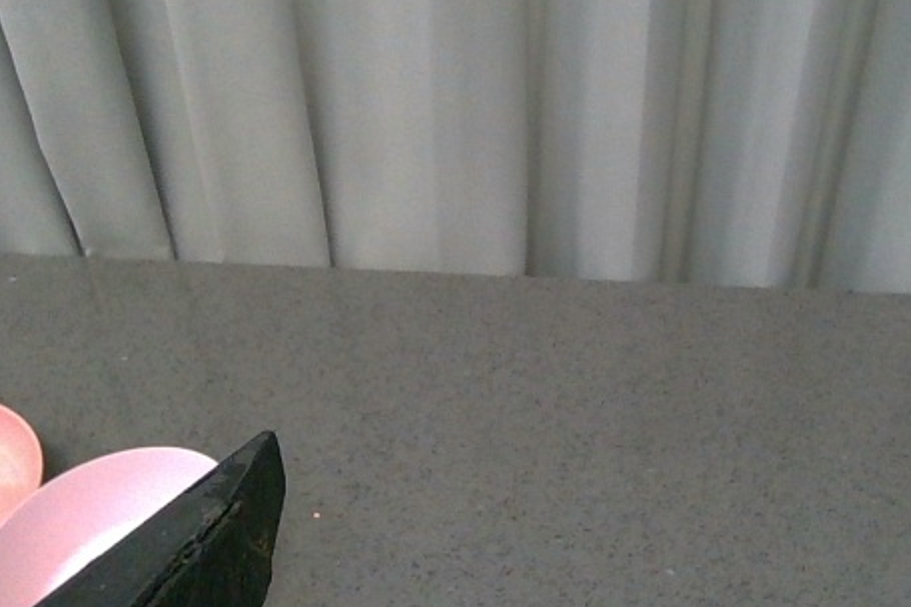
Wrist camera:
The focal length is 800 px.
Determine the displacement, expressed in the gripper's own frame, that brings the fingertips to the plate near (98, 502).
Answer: 0.245 m left, then 0.256 m down, then 0.236 m forward.
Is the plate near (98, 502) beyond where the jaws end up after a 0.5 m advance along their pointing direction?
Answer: No.
